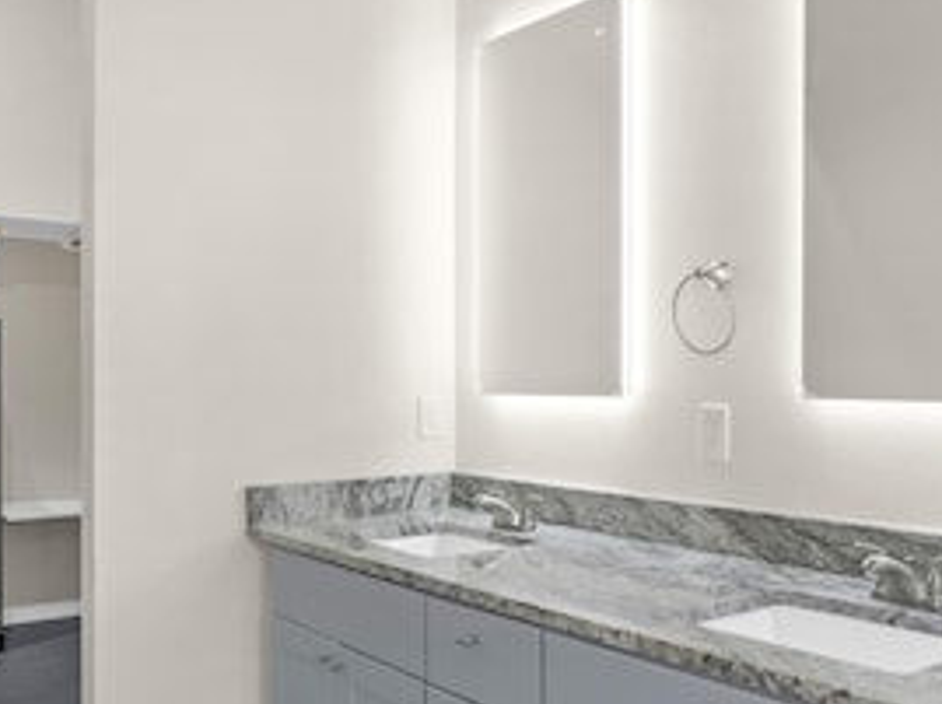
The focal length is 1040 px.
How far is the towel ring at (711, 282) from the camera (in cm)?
243.0
